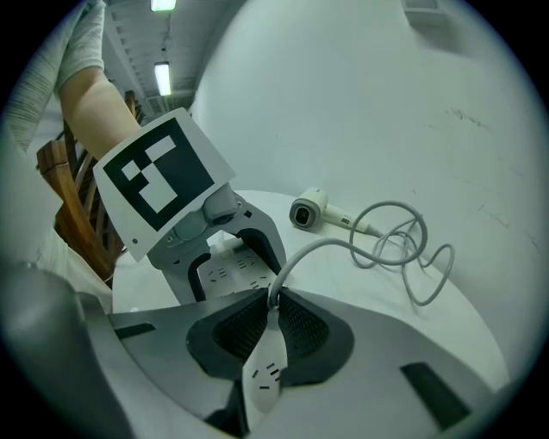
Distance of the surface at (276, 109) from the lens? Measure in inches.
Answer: 17.1 inches
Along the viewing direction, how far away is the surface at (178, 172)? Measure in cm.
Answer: 8.3 centimeters
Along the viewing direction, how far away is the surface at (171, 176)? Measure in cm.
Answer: 8.0 centimeters
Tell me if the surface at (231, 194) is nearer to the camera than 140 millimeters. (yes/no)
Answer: yes
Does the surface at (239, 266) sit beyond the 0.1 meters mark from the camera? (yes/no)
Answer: yes
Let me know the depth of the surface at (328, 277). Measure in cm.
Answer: 18.6 centimeters
